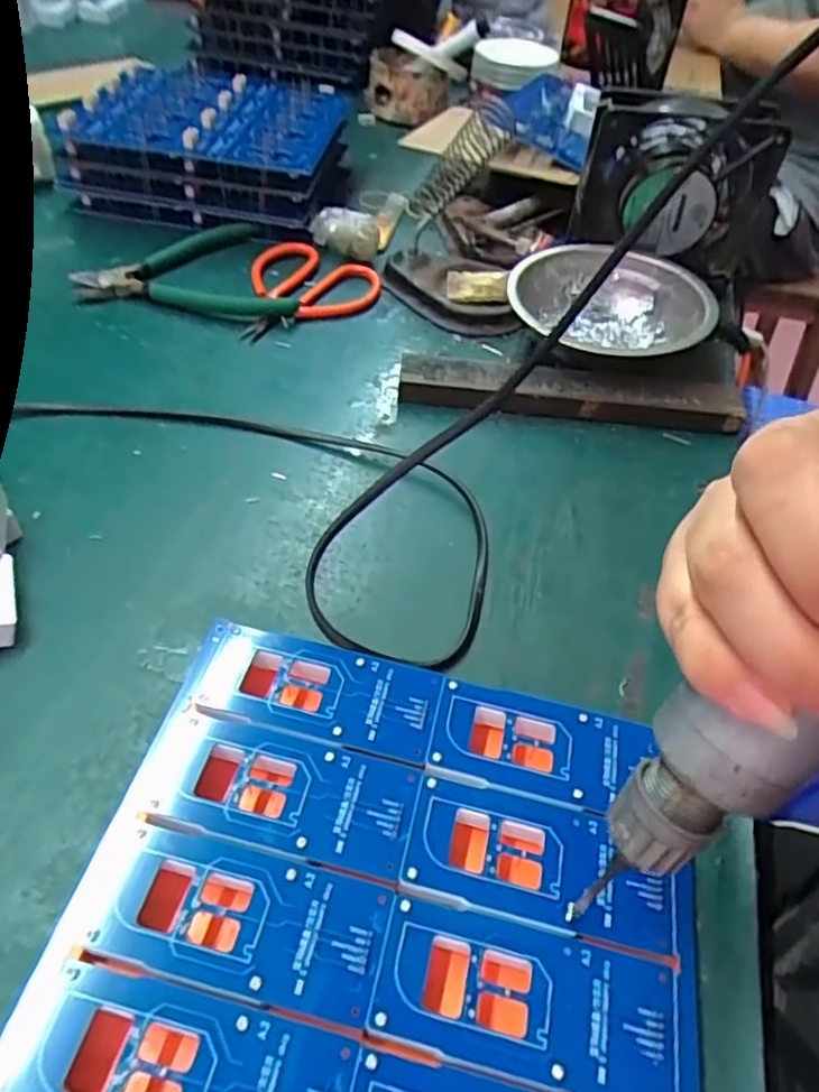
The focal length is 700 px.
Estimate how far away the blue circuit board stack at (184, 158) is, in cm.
55.7
